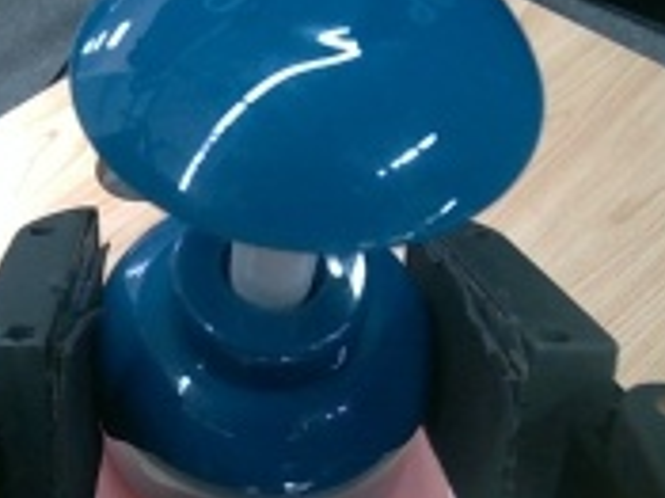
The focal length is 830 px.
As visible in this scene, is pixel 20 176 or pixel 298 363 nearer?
pixel 298 363

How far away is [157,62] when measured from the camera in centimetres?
6.1

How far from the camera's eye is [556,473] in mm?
83

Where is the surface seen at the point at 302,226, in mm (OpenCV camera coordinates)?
(-2, -2, 61)

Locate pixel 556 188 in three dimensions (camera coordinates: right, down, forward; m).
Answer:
(0.105, -0.029, 0.421)

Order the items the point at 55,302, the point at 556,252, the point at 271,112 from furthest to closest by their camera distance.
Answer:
the point at 556,252, the point at 55,302, the point at 271,112

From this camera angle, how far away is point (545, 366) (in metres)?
0.079

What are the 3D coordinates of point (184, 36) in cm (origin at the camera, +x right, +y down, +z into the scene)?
(-1.1, -1.6, 6.1)

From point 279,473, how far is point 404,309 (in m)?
0.024

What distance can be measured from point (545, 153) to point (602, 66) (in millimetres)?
79

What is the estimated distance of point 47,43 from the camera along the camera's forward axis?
1.474 m

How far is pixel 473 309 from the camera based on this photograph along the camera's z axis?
3.55 inches

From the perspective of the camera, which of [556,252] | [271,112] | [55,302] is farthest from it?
[556,252]

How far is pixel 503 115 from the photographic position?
0.064 meters

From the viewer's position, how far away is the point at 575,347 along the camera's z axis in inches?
3.13

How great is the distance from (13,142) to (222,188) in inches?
15.62

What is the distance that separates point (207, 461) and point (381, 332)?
0.023m

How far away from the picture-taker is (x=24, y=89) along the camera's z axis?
4.577ft

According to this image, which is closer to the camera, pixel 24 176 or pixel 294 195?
pixel 294 195

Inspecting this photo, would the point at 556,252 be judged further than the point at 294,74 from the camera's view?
Yes

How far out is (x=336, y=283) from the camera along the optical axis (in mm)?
84

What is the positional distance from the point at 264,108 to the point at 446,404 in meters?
0.049
